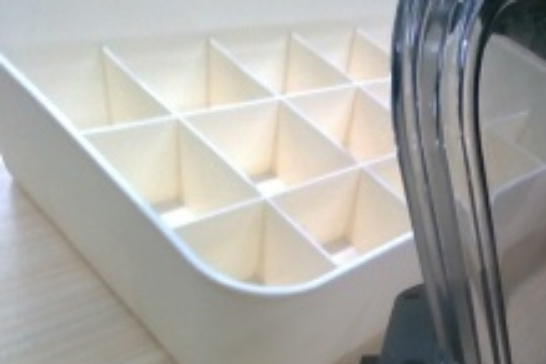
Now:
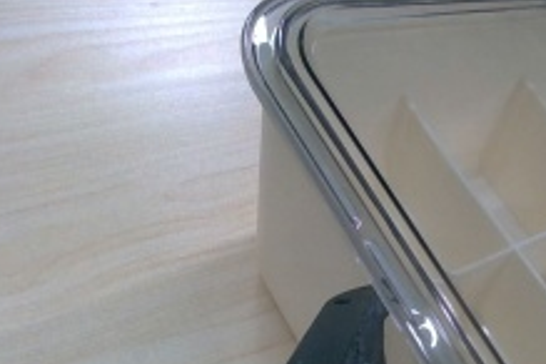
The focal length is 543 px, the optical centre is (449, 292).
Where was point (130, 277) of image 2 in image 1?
out of view
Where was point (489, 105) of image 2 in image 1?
[190, 60]
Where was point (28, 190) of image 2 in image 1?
out of view
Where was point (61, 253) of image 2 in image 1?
out of view
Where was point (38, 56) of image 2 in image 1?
out of view
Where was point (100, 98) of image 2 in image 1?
out of view
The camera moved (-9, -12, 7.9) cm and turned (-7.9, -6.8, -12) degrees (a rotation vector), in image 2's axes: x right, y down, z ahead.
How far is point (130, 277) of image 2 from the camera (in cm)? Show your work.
Same point in image 1: out of view, so can't triangulate
Depth ~ 16.5 cm
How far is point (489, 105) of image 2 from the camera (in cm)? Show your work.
Same point in image 1: (190, 60)
Lens distortion: small
Corrected for the turn = (190, 60) rotated by (7.9, 6.8, 12) degrees = (311, -67)
Parallax in x = 311 - 489 = -178 px
Pixels from centre = 311 - 449 = -138 px
Depth = (focal length * move right - pixels from centre * move ahead) / parallax = (543 * (-9) - (-138) * 7.9) / (-178) = (-4887 - (-1090.2)) / (-178) = -3796.8 / (-178) = 21.3 cm
